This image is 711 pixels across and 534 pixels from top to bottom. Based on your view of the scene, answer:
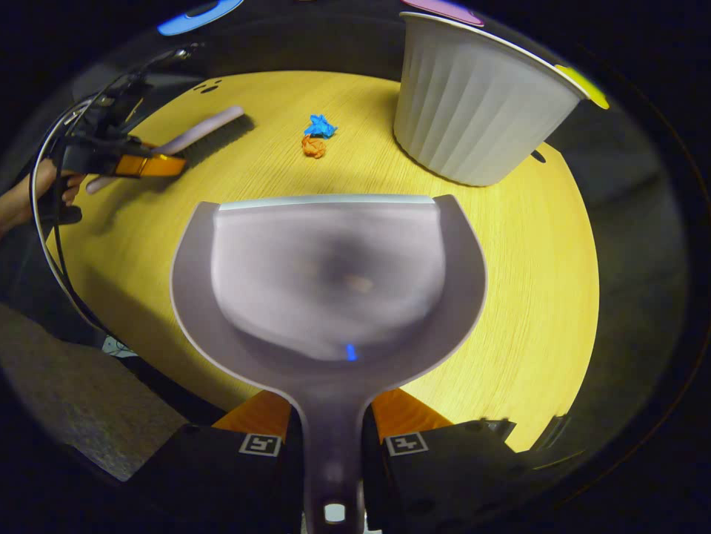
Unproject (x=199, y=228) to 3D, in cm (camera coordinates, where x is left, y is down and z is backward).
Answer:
(11.9, -3.5, -15.2)

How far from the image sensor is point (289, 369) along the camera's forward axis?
0.436 feet

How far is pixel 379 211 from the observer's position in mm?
178

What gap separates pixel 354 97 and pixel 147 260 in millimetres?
455

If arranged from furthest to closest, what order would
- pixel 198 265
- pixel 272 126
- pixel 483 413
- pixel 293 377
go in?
pixel 272 126
pixel 483 413
pixel 198 265
pixel 293 377

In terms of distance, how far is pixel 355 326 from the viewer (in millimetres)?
160

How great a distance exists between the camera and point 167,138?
11.47 inches

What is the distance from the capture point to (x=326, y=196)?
0.17m

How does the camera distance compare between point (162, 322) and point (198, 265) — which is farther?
point (162, 322)

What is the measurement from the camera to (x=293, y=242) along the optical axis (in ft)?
0.57

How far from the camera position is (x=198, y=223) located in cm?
15.1

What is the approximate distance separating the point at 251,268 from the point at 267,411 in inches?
4.63

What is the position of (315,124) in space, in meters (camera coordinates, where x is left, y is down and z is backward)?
(0.049, -0.222, -0.267)

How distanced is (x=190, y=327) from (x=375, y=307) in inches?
4.90

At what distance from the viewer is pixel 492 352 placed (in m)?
0.20

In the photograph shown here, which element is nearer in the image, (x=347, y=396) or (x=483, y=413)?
(x=347, y=396)

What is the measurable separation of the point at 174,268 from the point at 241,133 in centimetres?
29.5

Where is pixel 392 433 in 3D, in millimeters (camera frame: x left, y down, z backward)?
(-18, 77, -74)

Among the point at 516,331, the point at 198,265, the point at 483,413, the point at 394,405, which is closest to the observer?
the point at 394,405

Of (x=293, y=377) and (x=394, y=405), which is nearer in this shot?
(x=394, y=405)

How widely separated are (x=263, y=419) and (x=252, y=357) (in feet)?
0.19

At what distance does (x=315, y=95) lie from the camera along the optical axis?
13.24 inches

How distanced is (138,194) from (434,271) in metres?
0.42
